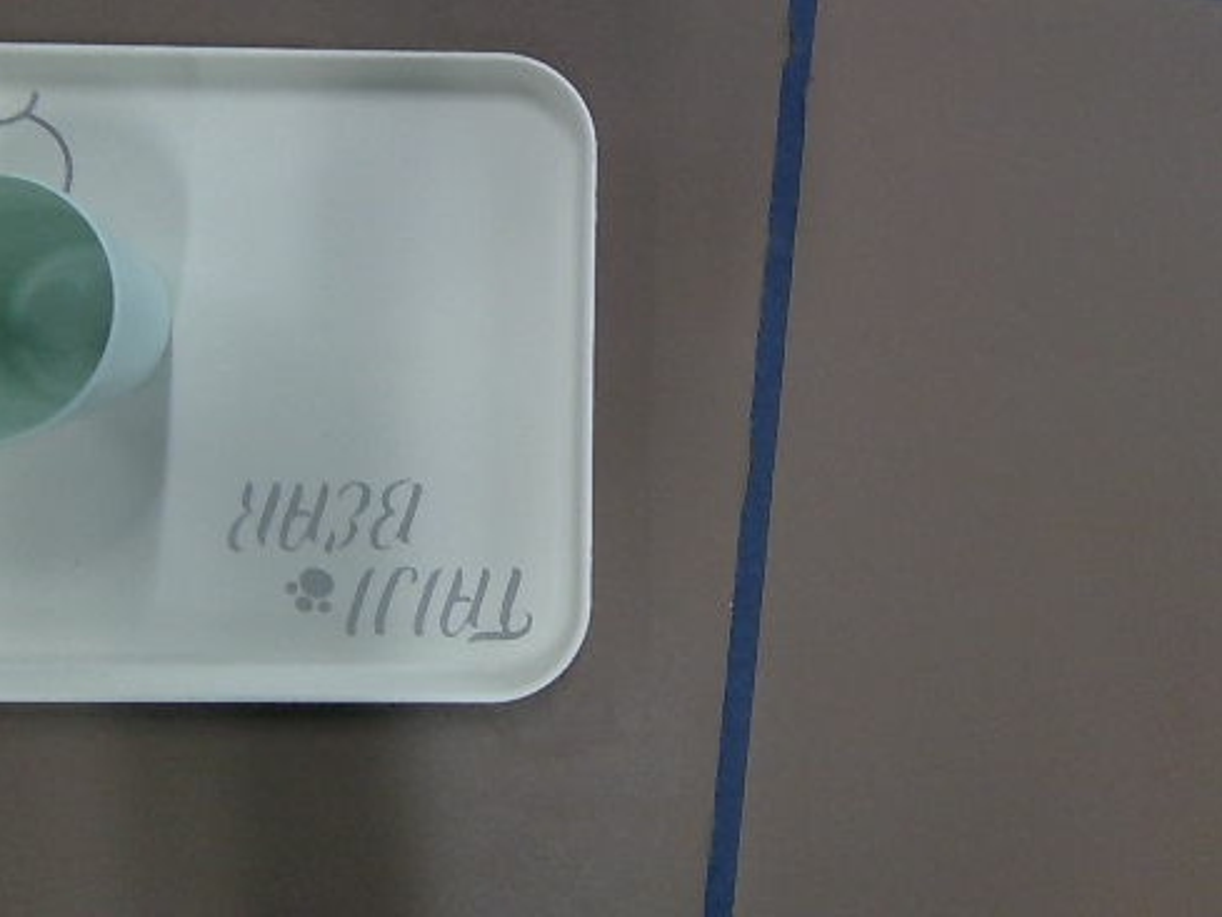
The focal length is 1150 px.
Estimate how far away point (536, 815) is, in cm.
40.0
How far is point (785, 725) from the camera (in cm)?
40.5
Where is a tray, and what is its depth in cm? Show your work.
Location: (336, 510)
Edges: (170, 702), (175, 49)
Apparent size = √((175 - 170)² + (702 - 49)²) = 653 px
Actual size ≈ 22.4 cm
Depth = focal length × actual size / apparent size = 1150 × 22.4 / 653 = 39.4 cm
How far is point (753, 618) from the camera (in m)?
0.406
